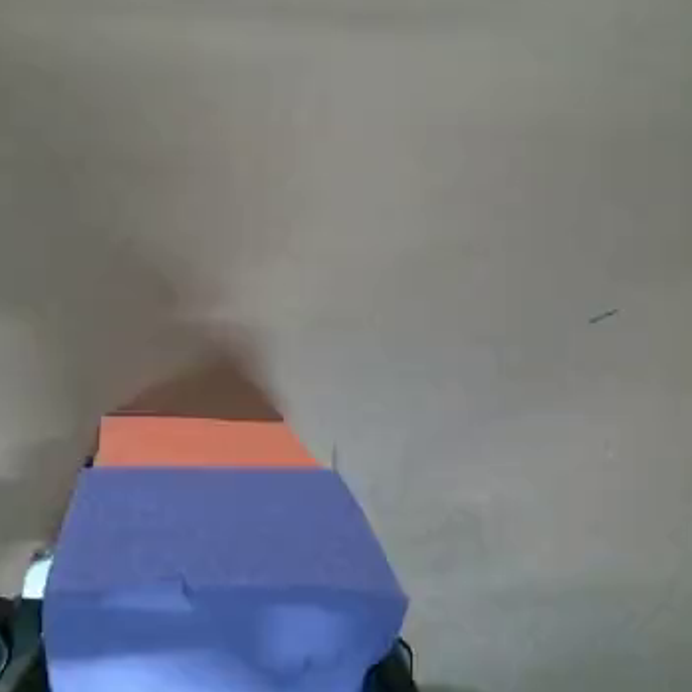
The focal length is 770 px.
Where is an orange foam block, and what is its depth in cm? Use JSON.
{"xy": [133, 441], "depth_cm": 21.3}
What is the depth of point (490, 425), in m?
0.263
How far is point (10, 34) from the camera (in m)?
0.219
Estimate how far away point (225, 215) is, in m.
0.237
